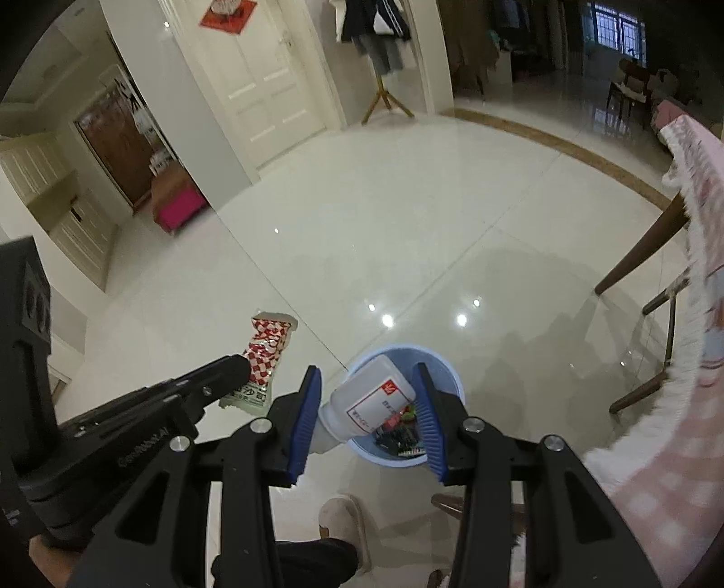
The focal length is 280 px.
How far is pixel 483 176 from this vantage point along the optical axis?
1214mm

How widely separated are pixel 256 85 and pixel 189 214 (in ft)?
3.543

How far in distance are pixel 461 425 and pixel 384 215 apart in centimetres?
118.9

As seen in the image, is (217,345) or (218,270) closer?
(217,345)

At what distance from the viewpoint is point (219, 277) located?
1232 millimetres

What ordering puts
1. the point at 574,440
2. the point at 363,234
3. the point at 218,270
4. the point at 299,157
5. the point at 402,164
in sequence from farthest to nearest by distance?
the point at 299,157 → the point at 402,164 → the point at 218,270 → the point at 363,234 → the point at 574,440

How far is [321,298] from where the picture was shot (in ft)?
3.288

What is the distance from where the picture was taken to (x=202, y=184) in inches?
59.59

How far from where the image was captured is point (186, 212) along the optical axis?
5.366ft

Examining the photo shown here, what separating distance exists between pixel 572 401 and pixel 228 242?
1674 mm

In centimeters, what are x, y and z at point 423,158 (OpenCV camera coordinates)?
(32.6, -81.9, 140.8)

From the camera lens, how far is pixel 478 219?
105.4 cm

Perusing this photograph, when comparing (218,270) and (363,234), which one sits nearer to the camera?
(363,234)

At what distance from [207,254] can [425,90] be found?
1.951 metres

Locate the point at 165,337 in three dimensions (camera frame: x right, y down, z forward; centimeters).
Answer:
(-98.5, 16.9, 111.3)

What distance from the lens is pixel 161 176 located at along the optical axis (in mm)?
1912

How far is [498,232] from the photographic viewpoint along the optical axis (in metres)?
0.990

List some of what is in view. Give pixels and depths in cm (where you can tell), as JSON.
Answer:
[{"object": "wooden tripod stand", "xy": [385, 97], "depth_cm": 182.8}, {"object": "red ornament", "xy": [228, 11]}, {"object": "white panelled door", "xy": [257, 76], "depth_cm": 142.2}, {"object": "pink stool", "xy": [179, 212], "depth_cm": 159.4}, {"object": "barred window", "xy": [617, 27]}, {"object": "tan border strip", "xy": [563, 144], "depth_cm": 130.0}]
